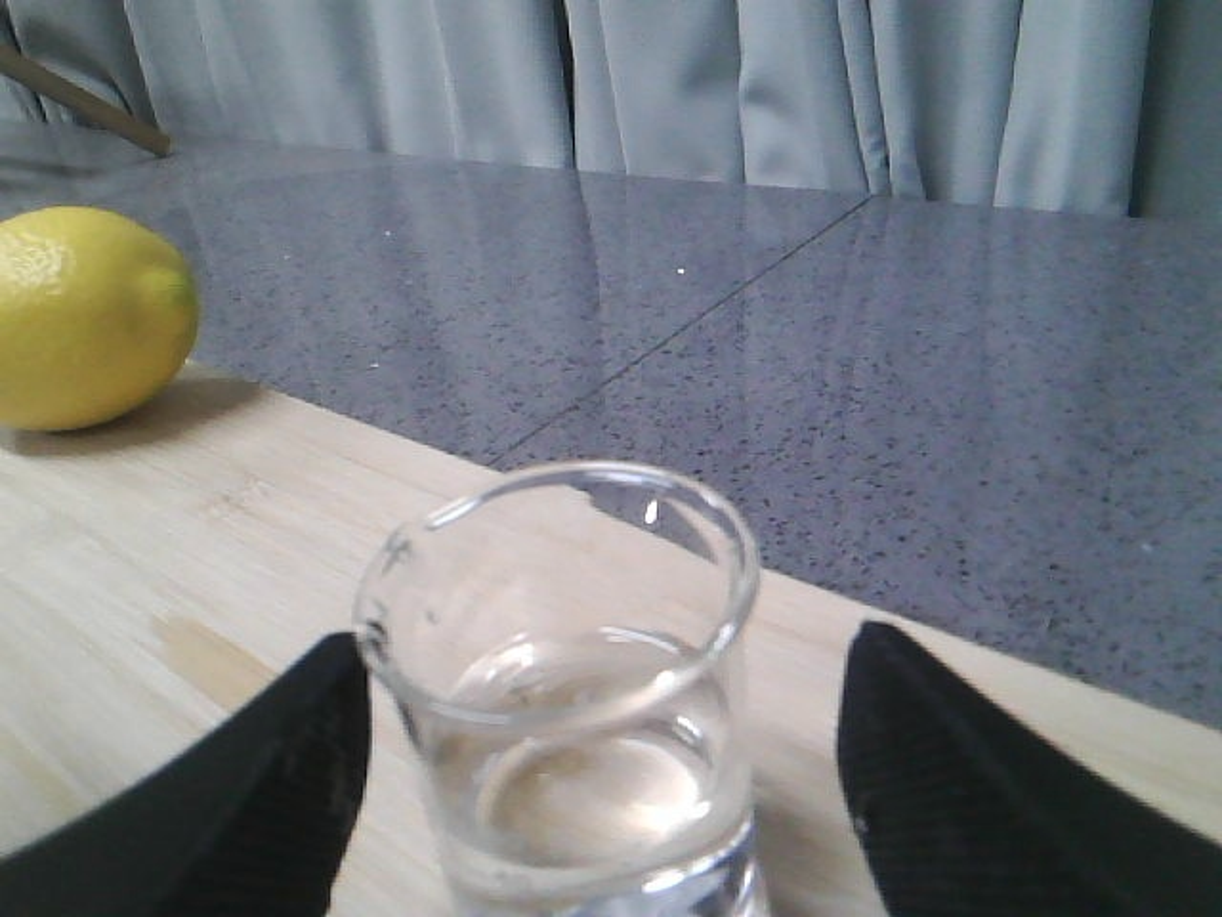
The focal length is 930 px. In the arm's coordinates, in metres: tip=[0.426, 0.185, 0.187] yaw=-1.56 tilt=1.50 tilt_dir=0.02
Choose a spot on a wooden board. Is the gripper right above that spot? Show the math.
Wooden board: at (188, 539)
Where the gripper would land: (623, 692)
Error right in the picture ≈ -0.111 m
Error up in the picture ≈ 0.112 m
Picture right, in the arm's axes = (cos(yaw), sin(yaw)) = (cos(-1.56), sin(-1.56)) = (0.011, -1.000)
Picture up, in the arm's axes = (-sin(yaw), cos(yaw)) = (1.000, 0.011)
Move = error right × picture right + error up × picture up = -0.111 × (0.011, -1.000) + 0.112 × (1.000, 0.011) = (0.111, 0.112) m
Goal = tip + move = (0.426, 0.185) + (0.111, 0.112) = (0.537, 0.297) m
Length of the move = √(0.111² + 0.112²) = 0.158 m
Lined up (within 0.02 m)? 0.158 ≥ 0.02, so no
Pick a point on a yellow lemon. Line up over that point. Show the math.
Yellow lemon: at (100, 306)
Where the gripper would land: (623, 692)
Error right in the picture ≈ -0.141 m
Error up in the picture ≈ 0.163 m
Picture right, in the arm's axes = (cos(yaw), sin(yaw)) = (cos(-1.56), sin(-1.56)) = (0.011, -1.000)
Picture up, in the arm's axes = (-sin(yaw), cos(yaw)) = (1.000, 0.011)
Move = error right × picture right + error up × picture up = -0.141 × (0.011, -1.000) + 0.163 × (1.000, 0.011) = (0.161, 0.143) m
Goal = tip + move = (0.426, 0.185) + (0.161, 0.143) = (0.587, 0.328) m
Length of the move = √(0.161² + 0.143²) = 0.215 m
Lined up to begin with (within 0.02 m)? 0.215 ≥ 0.02, so no
